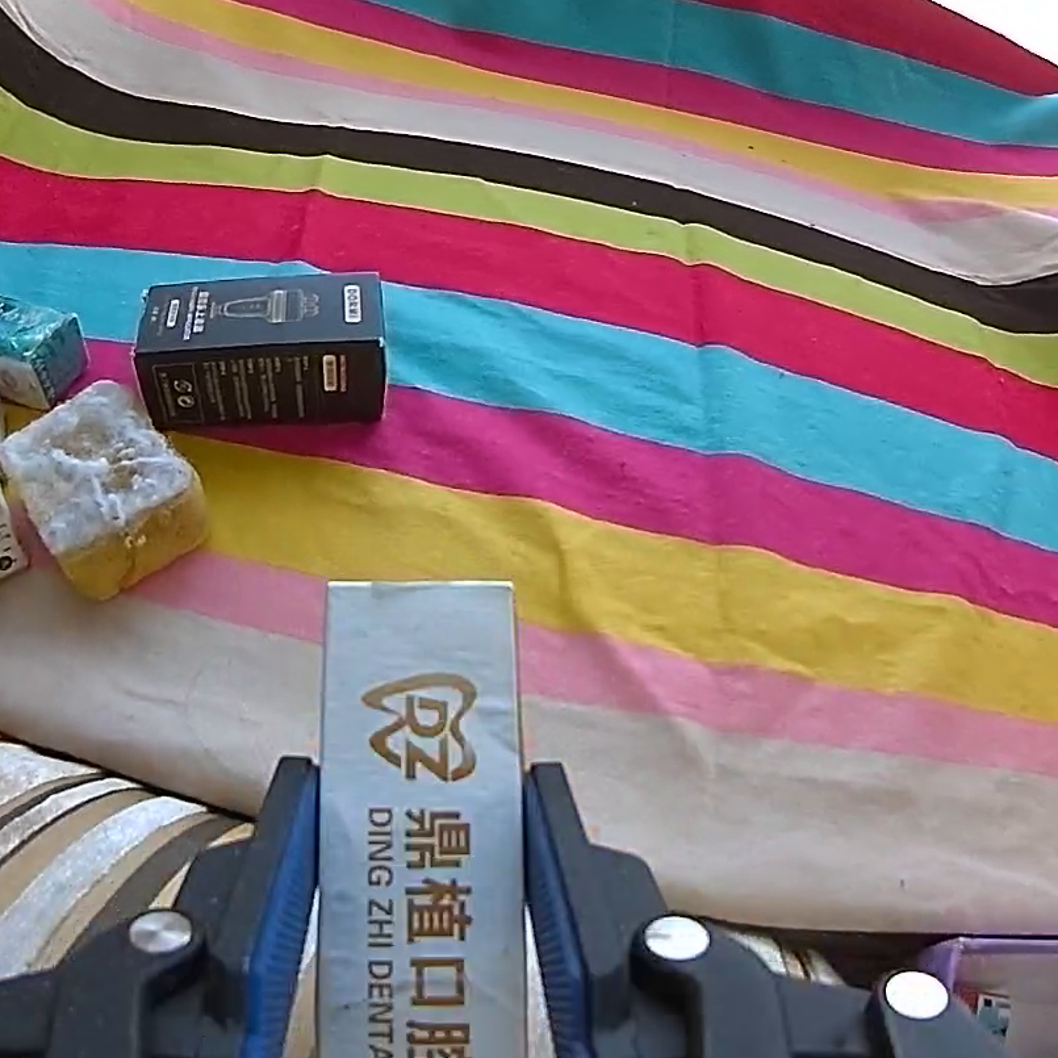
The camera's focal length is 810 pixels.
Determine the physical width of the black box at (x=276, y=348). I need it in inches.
around 2.0 inches
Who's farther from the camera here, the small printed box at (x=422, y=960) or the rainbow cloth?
the rainbow cloth
